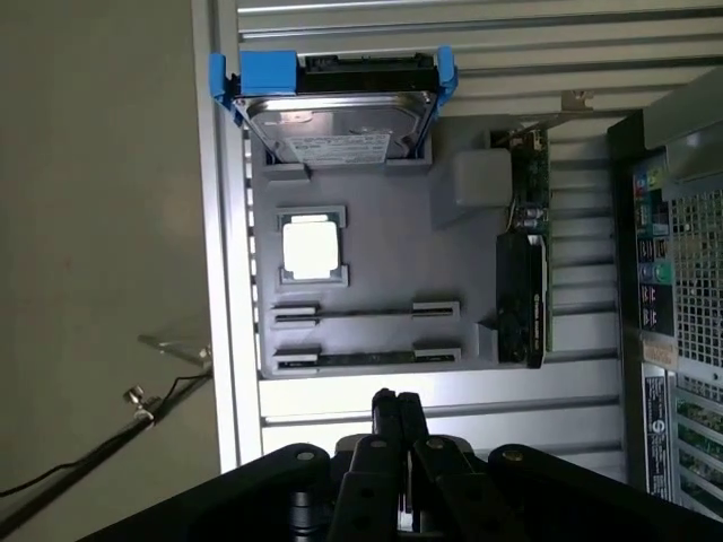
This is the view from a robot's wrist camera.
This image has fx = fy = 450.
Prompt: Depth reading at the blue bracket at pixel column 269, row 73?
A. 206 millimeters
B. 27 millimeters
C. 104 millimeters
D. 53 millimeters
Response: A.

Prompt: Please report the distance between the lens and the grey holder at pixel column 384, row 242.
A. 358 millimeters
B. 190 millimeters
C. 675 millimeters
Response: A.

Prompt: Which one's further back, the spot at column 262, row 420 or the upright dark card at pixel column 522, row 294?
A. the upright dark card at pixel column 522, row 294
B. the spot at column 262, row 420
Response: B.

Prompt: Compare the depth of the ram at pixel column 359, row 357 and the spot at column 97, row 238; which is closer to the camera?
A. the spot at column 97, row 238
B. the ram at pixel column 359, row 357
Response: B.

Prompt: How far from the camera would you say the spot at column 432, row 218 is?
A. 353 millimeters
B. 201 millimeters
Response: A.

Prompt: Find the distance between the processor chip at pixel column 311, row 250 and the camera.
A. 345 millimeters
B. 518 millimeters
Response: A.

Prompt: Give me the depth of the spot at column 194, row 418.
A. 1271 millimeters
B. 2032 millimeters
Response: A.

